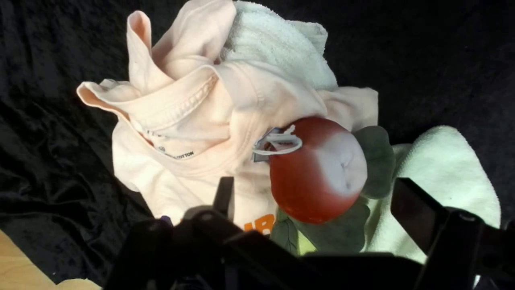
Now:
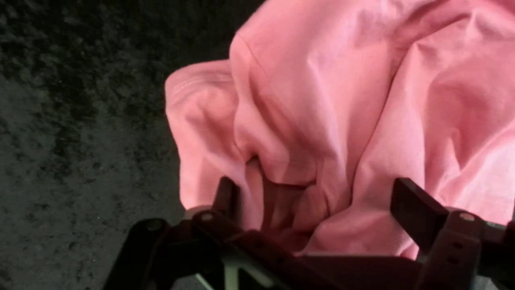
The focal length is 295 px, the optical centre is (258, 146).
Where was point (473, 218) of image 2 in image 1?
on the gripper
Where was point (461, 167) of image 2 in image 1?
out of view
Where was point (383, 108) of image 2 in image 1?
out of view
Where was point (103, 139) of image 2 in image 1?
out of view
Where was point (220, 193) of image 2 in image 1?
on the gripper
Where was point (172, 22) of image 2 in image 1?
out of view
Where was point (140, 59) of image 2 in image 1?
out of view
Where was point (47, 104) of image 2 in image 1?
out of view
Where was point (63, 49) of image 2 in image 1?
out of view
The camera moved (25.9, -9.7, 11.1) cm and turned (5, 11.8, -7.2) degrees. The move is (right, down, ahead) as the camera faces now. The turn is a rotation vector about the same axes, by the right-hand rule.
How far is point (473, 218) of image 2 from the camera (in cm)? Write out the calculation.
In image 1: it moves with the camera, so can't triangulate
Depth ≈ 11.4 cm
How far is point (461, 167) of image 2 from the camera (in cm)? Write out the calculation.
In image 1: out of view, so can't triangulate
Depth ≈ 18.3 cm
